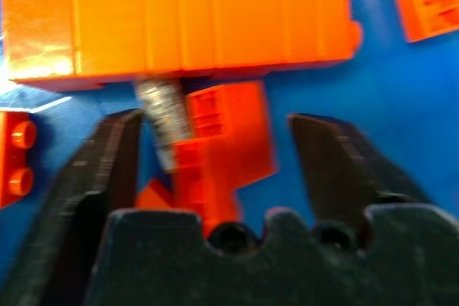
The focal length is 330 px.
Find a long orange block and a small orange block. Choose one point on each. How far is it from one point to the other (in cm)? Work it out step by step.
Long orange block: at (172, 16), depth ~ 8.6 cm
Small orange block: at (222, 137), depth ~ 9.5 cm
Gap in the image plane ~ 3.5 cm
Depth gap = 9.5 - 8.6 = 0.9 cm
Straight-line distance = sqrt(gap in the image plane**2 + depth gap**2) = sqrt(3.5**2 + 0.9**2) = 3.6 cm
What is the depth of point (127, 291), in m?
0.047
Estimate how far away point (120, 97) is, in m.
0.115
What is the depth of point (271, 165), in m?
0.104
